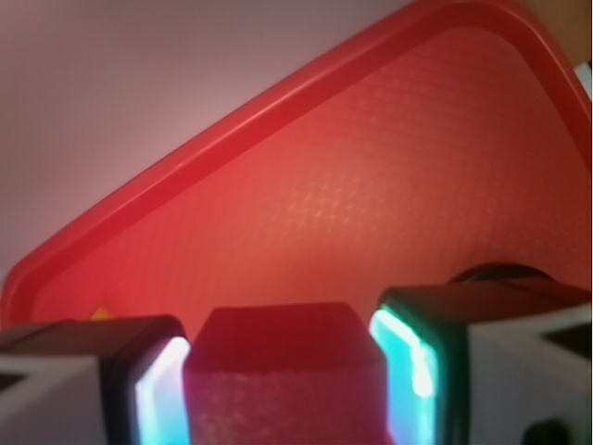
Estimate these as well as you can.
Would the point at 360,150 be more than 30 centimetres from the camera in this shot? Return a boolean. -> false
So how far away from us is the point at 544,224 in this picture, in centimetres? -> 17.4 centimetres
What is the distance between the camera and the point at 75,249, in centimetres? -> 21.1 centimetres
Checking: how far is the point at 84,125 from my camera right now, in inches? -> 8.0 inches
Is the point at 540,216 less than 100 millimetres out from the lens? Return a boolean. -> false
